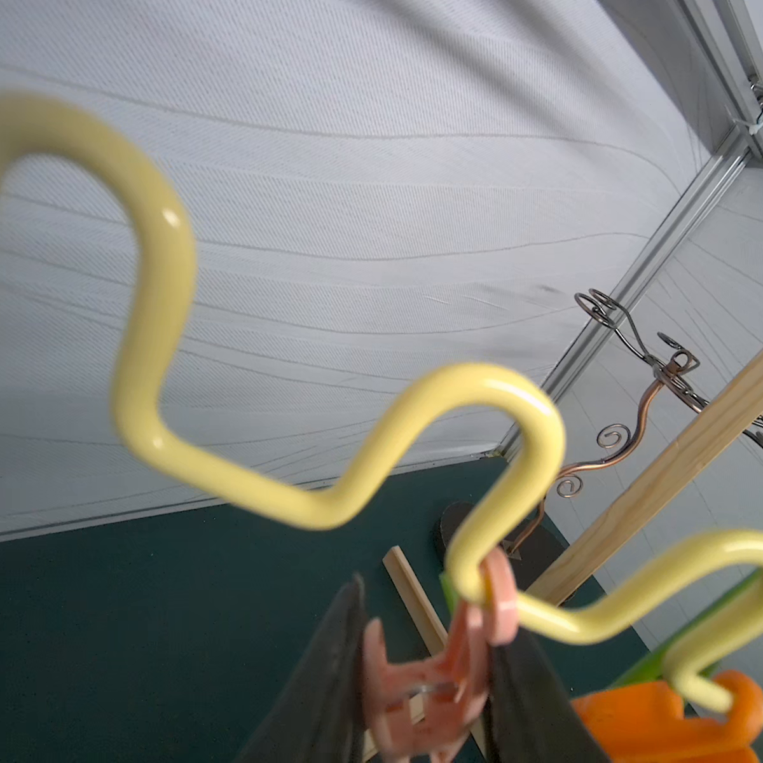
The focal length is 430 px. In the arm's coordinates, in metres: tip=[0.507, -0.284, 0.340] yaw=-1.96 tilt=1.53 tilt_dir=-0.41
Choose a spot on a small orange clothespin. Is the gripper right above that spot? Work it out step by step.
Small orange clothespin: pixel (447, 676)
Going straight down, the gripper lands at: (427, 610)
Error right in the picture ≈ 0.001 m
Error up in the picture ≈ -0.017 m
Picture right, in the arm's axes = (cos(yaw), sin(yaw)) = (cos(-1.96), sin(-1.96)) = (-0.379, -0.925)
Picture up, in the arm's axes = (-sin(yaw), cos(yaw)) = (0.925, -0.379)
Move = error right × picture right + error up × picture up = 0.001 × (-0.379, -0.925) + (-0.017) × (0.925, -0.379) = (-0.016, 0.006) m
Goal = tip + move = (0.507, -0.284) + (-0.016, 0.006) = (0.491, -0.278) m
Distance to move = √((-0.016)² + 0.006²) = 0.017 m
Lined up (within 0.02 m)? 0.017 < 0.02, so yes
